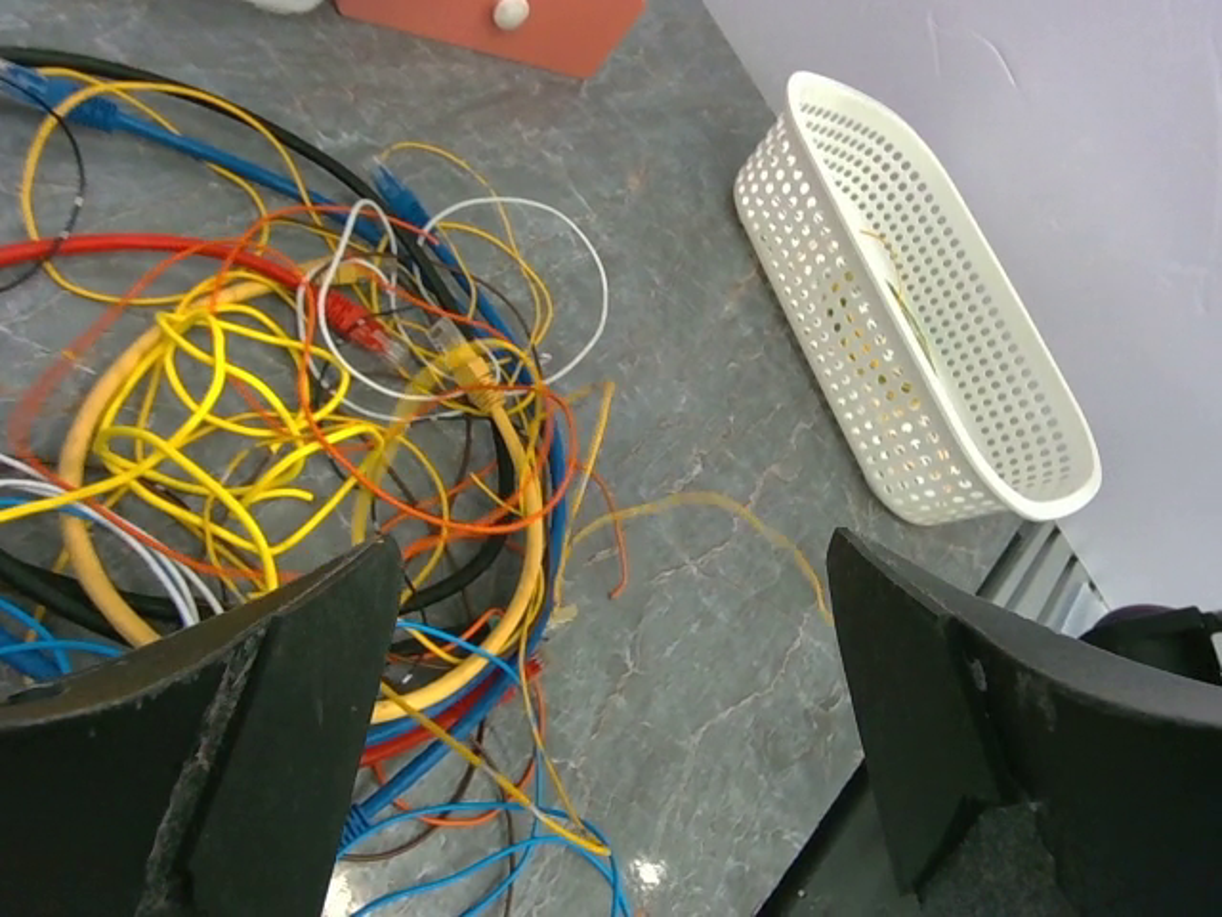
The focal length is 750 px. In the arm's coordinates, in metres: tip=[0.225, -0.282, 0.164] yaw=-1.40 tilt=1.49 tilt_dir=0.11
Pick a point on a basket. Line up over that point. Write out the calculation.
Basket: pixel (923, 390)
Going straight down, the gripper lands at: (351, 717)
Gap right in the picture ≈ 0.279 m
Gap up in the picture ≈ 0.220 m
Picture right, in the arm's axes = (cos(yaw), sin(yaw)) = (cos(-1.40), sin(-1.40)) = (0.170, -0.985)
Picture up, in the arm's axes = (-sin(yaw), cos(yaw)) = (0.985, 0.170)
Move = gap right × picture right + gap up × picture up = 0.279 × (0.170, -0.985) + 0.220 × (0.985, 0.170) = (0.264, -0.237) m
Target = tip + move = (0.225, -0.282) + (0.264, -0.237) = (0.489, -0.519) m
Distance to move = √(0.264² + (-0.237)²) = 0.355 m
Lined up to begin with (within 0.02 m)? 0.355 ≥ 0.02, so no
